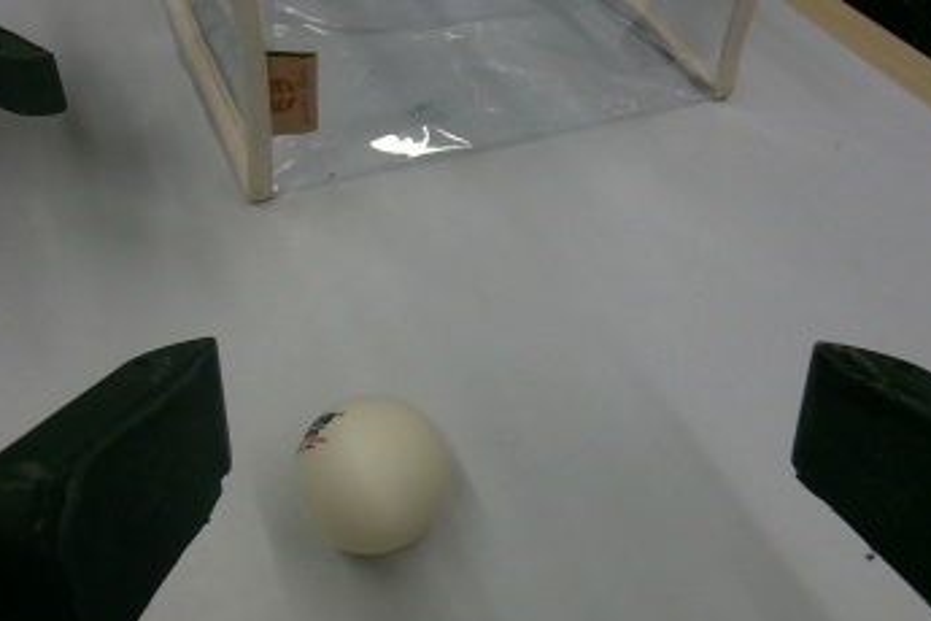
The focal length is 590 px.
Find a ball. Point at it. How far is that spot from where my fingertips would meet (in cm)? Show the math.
Where the fingertips would meet: at (506, 357), depth ≈ 11.2 cm
Ball: at (373, 473), depth ≈ 13.7 cm
Ahead = object depth − fingertip depth = 13.7 − 11.2 = 2.5 cm
Right of the fingertips ≈ -2.9 cm
Down from the fingertips ≈ 2.9 cm
Straight-line distance = √(ahead² + right² + down²) = √(2.5² + (-2.9)² + 2.9²) = 4.8 cm
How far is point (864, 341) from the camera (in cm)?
22.1
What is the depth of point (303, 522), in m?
0.162
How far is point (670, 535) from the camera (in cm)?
17.0
